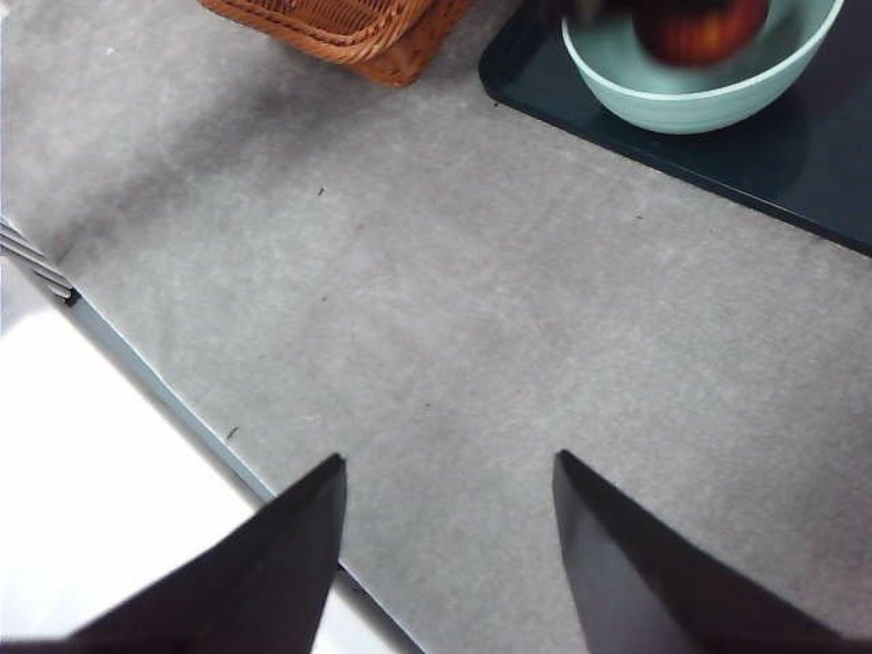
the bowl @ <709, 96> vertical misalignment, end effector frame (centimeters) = up by 6.8
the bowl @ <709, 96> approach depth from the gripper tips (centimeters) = 17.8
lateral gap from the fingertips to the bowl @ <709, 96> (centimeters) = right by 11.2
